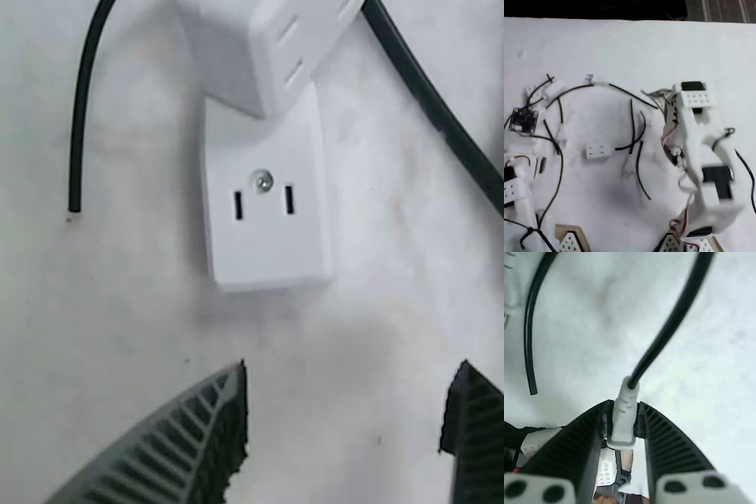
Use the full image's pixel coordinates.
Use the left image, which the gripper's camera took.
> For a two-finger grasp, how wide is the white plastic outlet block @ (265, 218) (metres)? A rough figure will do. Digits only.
0.03
